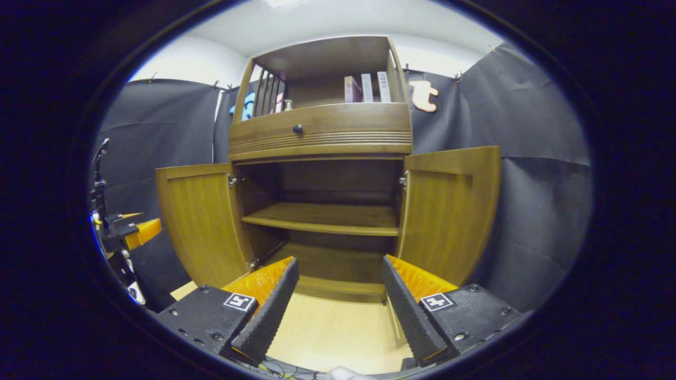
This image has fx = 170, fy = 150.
For the spot at pixel (382,243) versus the spot at pixel (237,143), the deeper object is the spot at pixel (382,243).
The depth at the spot at pixel (297,139) is 41.6 cm.
Between the spot at pixel (374,240) and the spot at pixel (435,195), the one lying at greater depth is the spot at pixel (374,240).
The actual distance between the spot at pixel (382,243) and the spot at pixel (382,243) is close to 0.4 cm.
From where the picture was taken, the spot at pixel (382,243) is about 79.7 cm away.
The z-distance from the camera to the spot at pixel (315,306) is 50.4 cm.
Taking depth into account, the spot at pixel (315,306) and the spot at pixel (374,240) are 46.2 cm apart.
